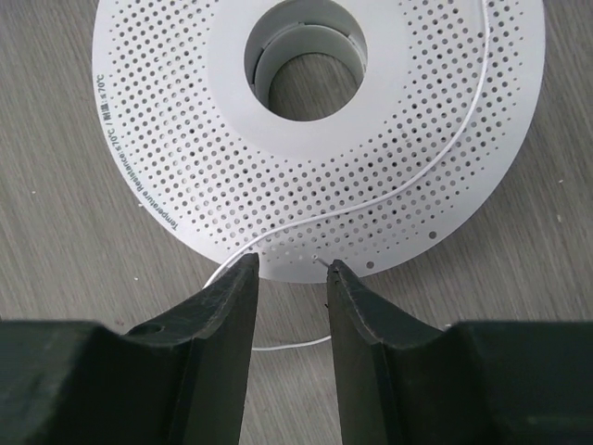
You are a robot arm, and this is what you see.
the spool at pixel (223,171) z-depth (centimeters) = 16
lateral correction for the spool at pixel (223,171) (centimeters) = left by 3
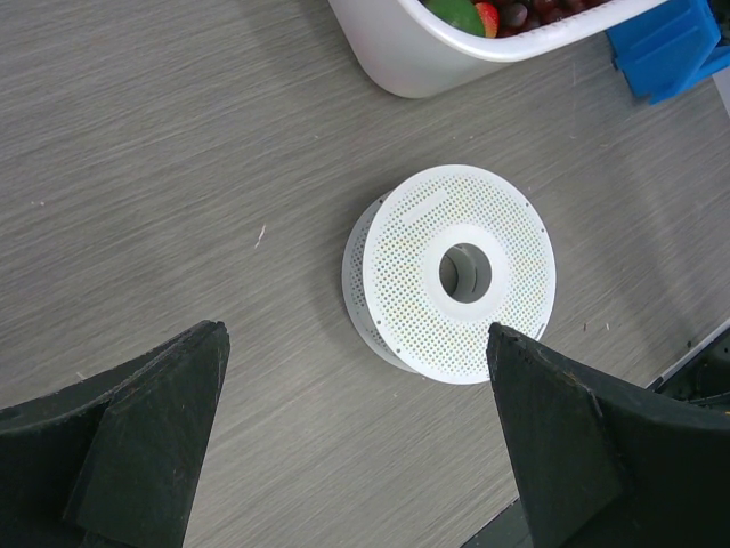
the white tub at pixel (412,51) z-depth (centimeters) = 36
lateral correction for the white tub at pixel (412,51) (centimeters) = right by 4
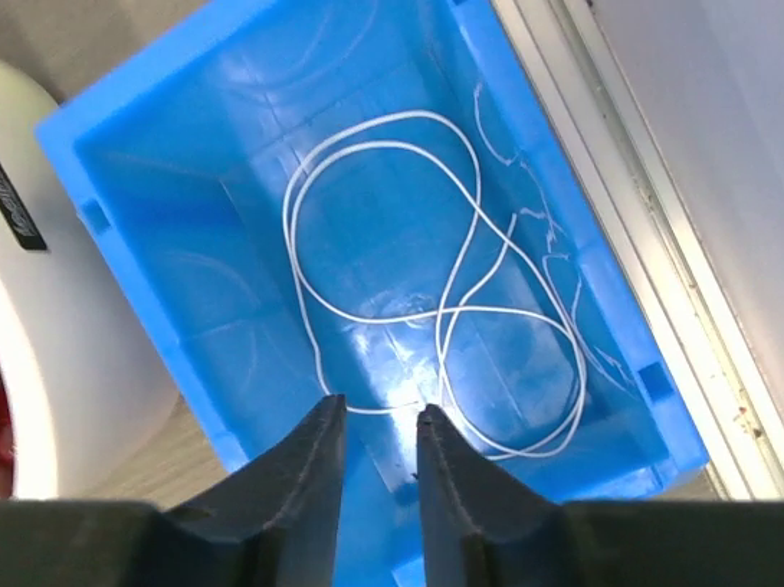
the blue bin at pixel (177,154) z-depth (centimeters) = 24
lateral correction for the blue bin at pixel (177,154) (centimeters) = left by 9
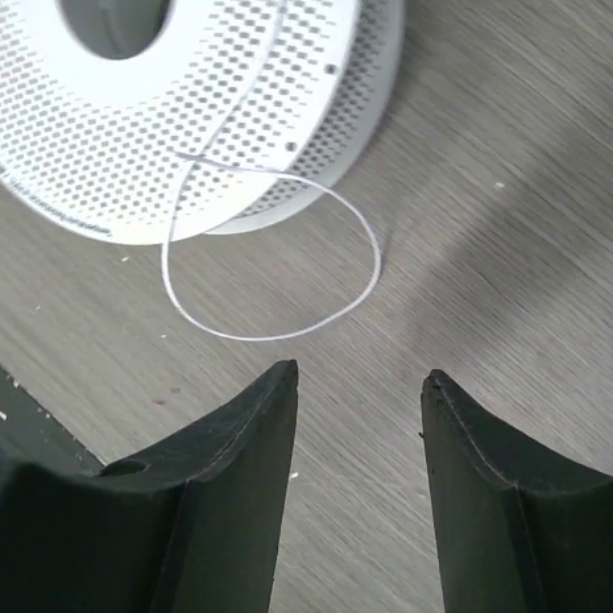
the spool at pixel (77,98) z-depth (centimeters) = 21
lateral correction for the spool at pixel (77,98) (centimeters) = left by 12
